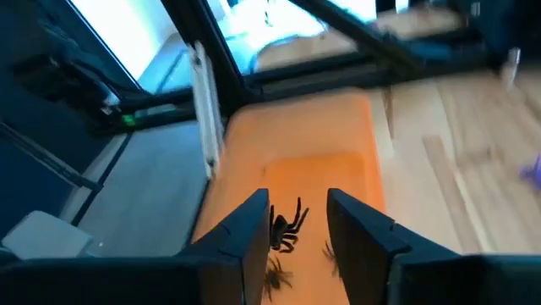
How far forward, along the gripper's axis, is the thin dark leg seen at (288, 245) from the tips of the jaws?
Approximately 0.096 m.
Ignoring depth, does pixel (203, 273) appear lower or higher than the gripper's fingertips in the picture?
Lower.
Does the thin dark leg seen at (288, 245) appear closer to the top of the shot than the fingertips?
No.
